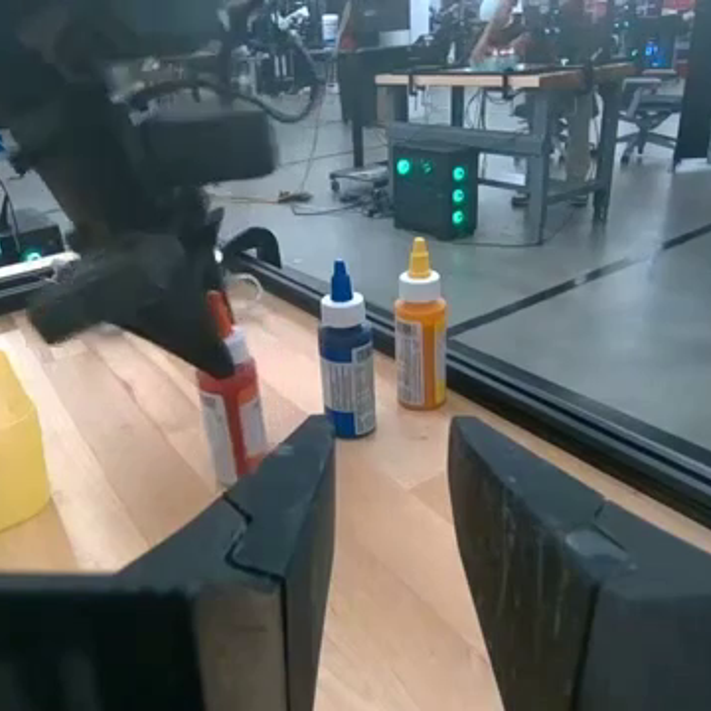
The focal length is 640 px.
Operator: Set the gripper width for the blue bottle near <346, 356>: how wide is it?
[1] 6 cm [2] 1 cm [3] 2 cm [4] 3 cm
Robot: [4] 3 cm
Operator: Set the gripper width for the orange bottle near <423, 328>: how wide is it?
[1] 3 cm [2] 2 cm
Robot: [1] 3 cm
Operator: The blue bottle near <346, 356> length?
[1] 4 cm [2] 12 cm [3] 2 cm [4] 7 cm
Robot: [2] 12 cm
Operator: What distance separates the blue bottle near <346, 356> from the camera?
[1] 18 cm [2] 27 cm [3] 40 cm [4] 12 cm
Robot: [3] 40 cm
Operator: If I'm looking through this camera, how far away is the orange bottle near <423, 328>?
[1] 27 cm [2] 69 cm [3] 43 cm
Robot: [3] 43 cm
